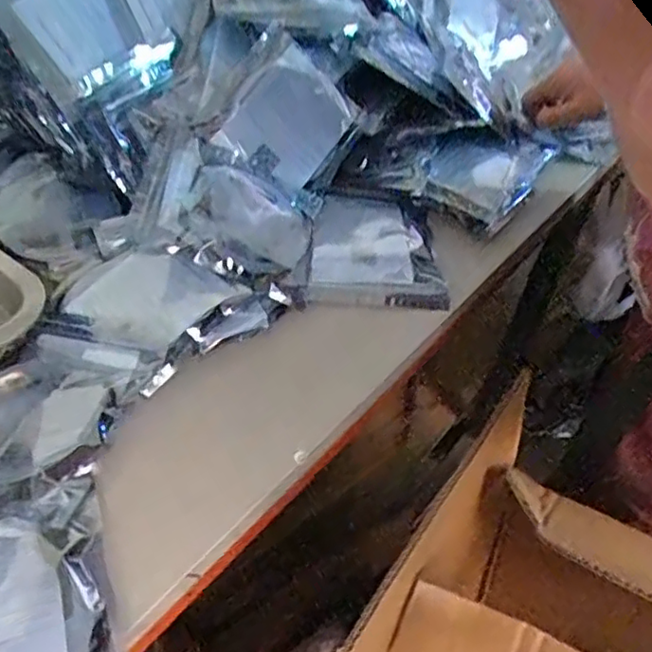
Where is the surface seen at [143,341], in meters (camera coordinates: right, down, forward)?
(-0.127, 0.011, 0.437)

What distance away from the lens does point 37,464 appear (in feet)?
1.211

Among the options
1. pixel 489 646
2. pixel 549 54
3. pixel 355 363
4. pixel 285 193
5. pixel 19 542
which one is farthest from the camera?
pixel 549 54

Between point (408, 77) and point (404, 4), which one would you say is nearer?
point (408, 77)

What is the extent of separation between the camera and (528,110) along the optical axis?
718 mm

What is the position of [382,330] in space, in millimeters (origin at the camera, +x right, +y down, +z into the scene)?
(45, 3, 501)

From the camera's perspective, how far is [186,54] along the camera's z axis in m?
0.543

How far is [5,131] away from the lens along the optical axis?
1.903 ft

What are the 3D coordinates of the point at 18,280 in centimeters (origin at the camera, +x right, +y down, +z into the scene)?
(-20.6, -3.0, 42.1)

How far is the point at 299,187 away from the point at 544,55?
55.7 centimetres

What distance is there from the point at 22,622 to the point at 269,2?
513 mm

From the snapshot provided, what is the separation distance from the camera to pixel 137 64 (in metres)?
0.520

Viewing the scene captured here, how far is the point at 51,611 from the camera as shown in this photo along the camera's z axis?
0.320 metres

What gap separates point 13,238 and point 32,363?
0.135 m

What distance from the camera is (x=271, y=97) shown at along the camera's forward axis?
55.1 centimetres

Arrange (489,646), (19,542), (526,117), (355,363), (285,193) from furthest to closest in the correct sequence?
(526,117), (285,193), (355,363), (489,646), (19,542)

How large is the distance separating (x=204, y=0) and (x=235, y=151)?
16.1 centimetres

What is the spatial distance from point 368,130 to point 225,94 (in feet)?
0.466

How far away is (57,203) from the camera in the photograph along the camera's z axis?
541mm

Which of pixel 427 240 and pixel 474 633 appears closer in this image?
pixel 474 633

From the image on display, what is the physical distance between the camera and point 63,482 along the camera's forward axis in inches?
14.31

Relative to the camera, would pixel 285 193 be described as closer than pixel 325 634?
Yes

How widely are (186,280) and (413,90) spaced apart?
0.317 meters
